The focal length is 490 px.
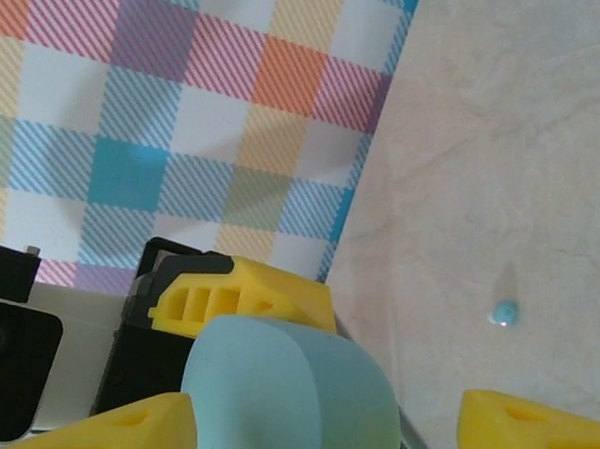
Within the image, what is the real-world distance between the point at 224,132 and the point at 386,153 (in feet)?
0.710

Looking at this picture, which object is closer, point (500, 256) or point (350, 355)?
point (350, 355)

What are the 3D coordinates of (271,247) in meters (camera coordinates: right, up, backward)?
(-0.042, -0.035, -0.739)

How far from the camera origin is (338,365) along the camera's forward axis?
0.098 metres

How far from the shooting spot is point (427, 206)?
523mm

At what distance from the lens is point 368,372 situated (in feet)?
0.336

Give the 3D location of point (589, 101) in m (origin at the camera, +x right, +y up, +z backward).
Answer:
(0.219, 0.094, -0.360)

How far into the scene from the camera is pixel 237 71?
2.079 ft

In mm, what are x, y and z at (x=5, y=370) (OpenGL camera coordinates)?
(-89, -44, -150)

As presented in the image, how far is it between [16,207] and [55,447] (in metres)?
0.627

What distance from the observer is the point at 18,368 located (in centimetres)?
15.2

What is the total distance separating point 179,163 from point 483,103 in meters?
0.386

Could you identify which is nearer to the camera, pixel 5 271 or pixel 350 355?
pixel 350 355

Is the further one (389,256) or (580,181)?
(389,256)

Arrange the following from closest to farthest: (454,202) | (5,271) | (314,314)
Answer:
(314,314) → (5,271) → (454,202)

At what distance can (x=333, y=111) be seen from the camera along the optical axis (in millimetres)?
692

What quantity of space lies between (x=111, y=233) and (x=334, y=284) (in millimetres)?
312

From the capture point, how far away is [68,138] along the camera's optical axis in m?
0.602

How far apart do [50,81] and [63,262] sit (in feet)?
0.757

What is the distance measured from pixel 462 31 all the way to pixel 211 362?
1.656 feet

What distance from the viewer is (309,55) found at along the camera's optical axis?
25.75 inches

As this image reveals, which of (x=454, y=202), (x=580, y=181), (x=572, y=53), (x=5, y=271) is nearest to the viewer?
(x=5, y=271)

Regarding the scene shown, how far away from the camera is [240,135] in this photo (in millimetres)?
664
